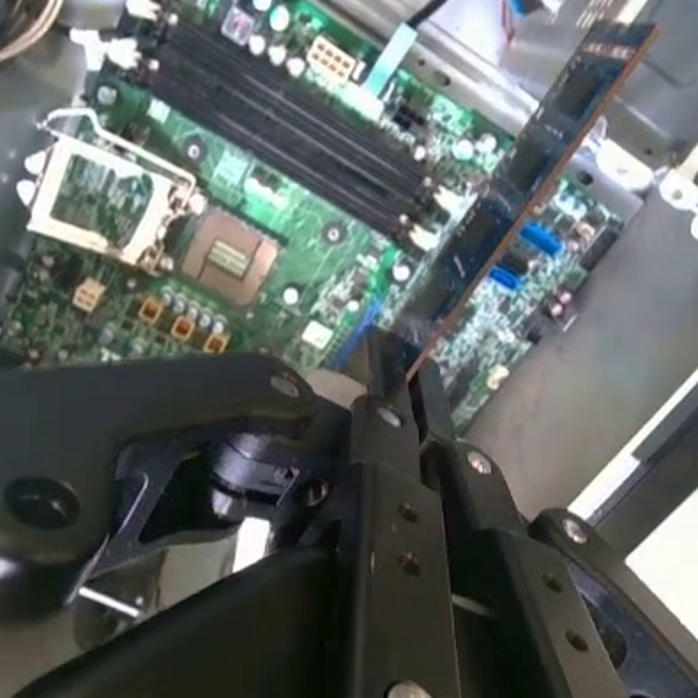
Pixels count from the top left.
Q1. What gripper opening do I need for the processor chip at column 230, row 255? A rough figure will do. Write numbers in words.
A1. Four centimetres

